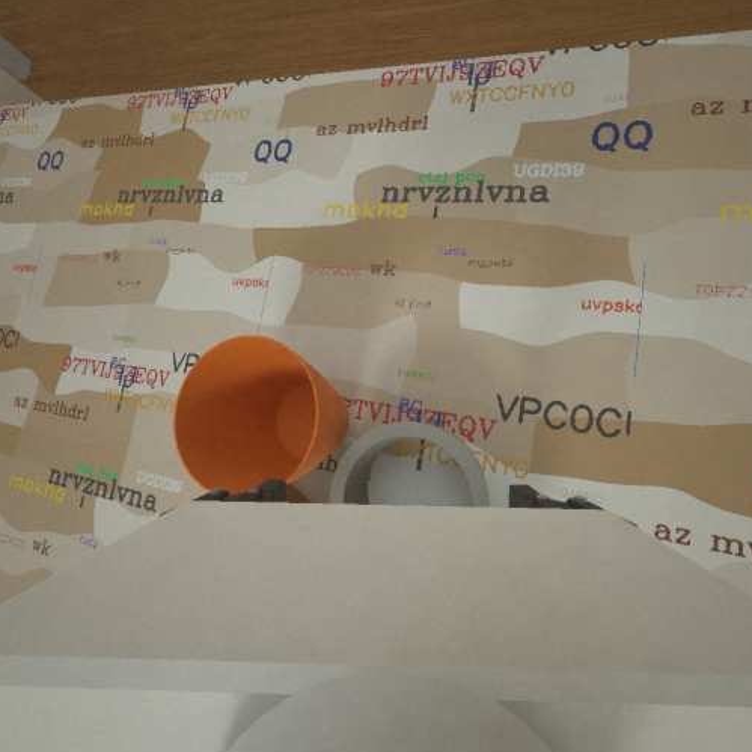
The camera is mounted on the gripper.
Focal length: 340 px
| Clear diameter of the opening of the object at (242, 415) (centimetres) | 8.7 cm |
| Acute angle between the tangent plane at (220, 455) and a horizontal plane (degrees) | 81 degrees |
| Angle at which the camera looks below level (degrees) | 71 degrees |
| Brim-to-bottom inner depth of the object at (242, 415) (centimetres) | 7.9 cm |
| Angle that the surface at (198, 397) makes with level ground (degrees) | 82 degrees |
